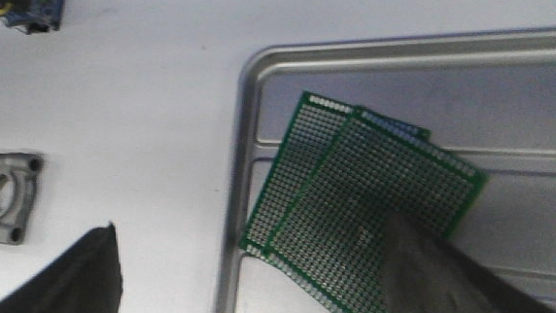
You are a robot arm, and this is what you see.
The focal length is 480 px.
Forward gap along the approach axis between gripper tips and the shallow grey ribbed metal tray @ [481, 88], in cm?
Roughly 9.7 cm
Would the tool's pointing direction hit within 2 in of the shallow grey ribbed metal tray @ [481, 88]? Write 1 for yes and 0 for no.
0
